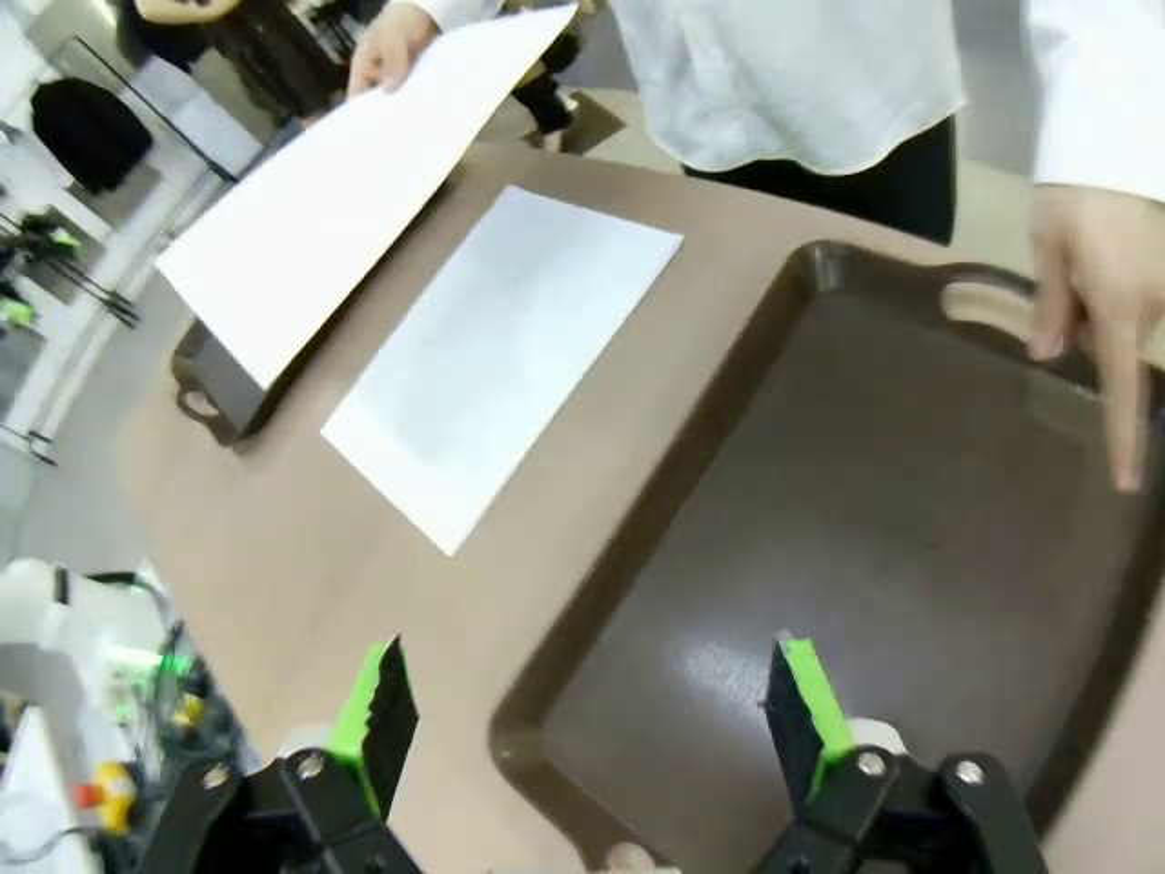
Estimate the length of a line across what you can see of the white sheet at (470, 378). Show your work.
Physical size ≈ 29.7 cm
Edges: (384, 496), (593, 211)
Size in the image = √((593 − 384)² + (496 − 211)²) = 353 px
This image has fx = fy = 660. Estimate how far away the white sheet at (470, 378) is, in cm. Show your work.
Depth = focal length × physical size ÷ size in the image = 660 × 29.7 ÷ 353 = 55.5 cm
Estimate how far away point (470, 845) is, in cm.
36.0
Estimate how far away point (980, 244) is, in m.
1.242
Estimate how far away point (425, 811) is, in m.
0.382
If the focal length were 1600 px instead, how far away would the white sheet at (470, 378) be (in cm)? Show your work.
Depth = focal length × physical size ÷ size in the image = 1600 × 29.7 ÷ 353 = 134.6 cm
